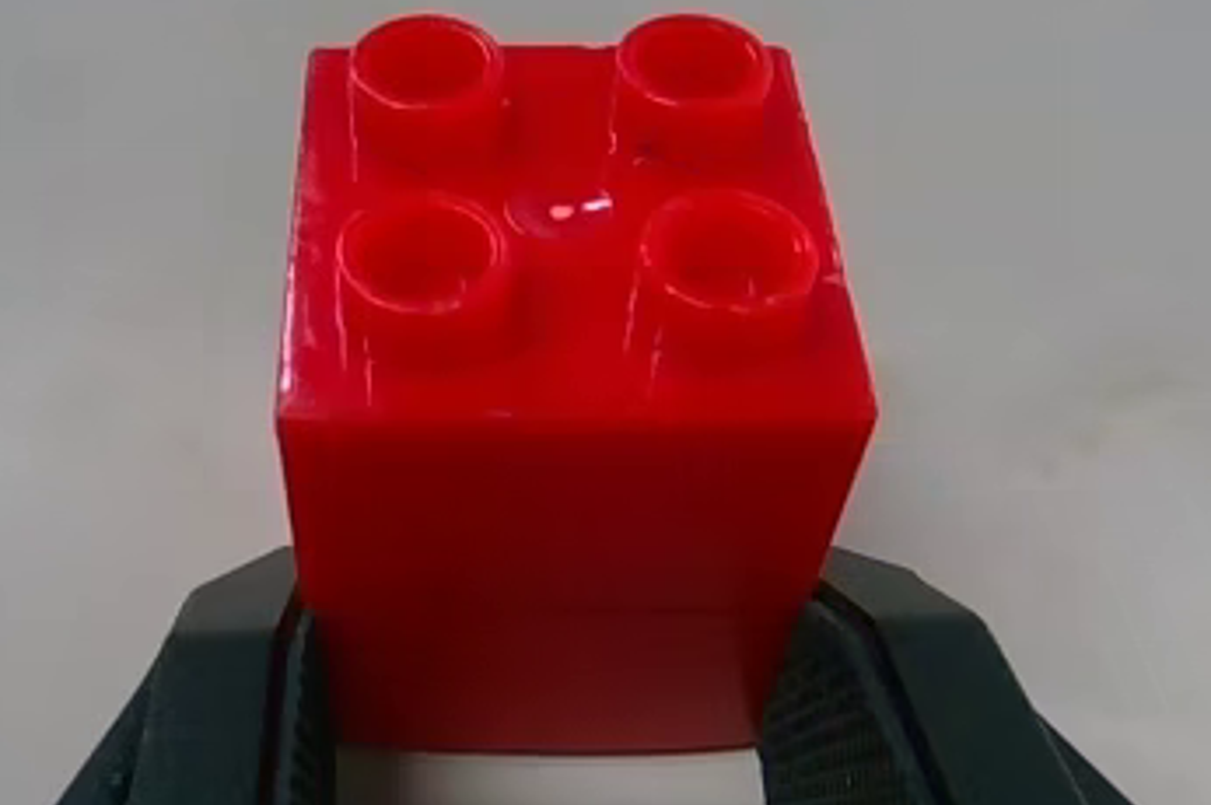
Q: how big is the red cube lengthwise
(in cm) A rough figure will do. Tell me briefly.
A: Somewhere around 5 cm.
Q: What's the camera's distance to the red cube in cm? A rough figure will do. Tell me briefly.
A: About 7 cm from the camera.
Q: Tell me how wide the red cube is. (in cm) A rough figure will do. Tell me briefly.
A: Best guess: 3 cm.
